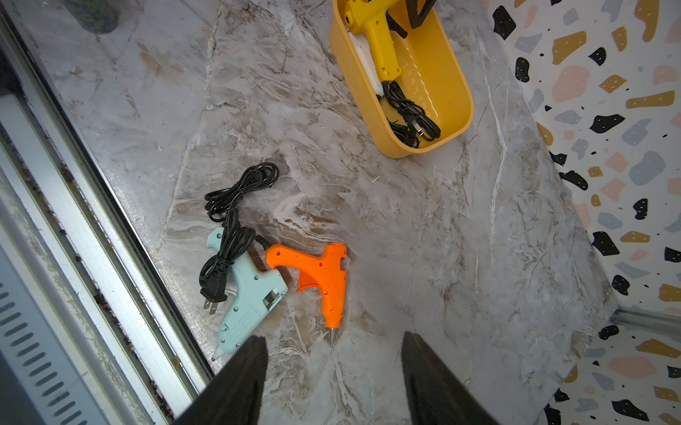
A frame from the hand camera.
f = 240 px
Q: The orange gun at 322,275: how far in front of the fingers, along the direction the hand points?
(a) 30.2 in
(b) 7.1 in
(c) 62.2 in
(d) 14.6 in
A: (b) 7.1 in
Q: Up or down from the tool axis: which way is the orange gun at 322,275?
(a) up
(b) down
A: (b) down
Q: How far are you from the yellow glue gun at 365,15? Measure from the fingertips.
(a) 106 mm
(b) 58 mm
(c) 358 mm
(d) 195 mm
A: (c) 358 mm
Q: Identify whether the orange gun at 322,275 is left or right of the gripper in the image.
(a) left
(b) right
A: (a) left
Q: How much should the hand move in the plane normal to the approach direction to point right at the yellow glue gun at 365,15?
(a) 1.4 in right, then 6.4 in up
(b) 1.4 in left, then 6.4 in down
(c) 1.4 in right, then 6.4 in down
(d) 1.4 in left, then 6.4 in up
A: (a) 1.4 in right, then 6.4 in up
